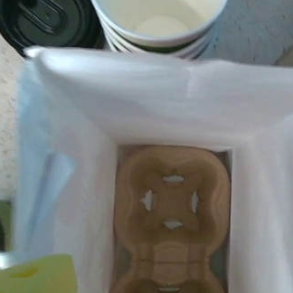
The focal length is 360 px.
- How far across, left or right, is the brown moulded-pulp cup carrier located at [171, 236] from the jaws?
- 2.8 centimeters left
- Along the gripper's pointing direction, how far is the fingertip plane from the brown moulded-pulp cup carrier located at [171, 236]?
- 18.9 centimeters
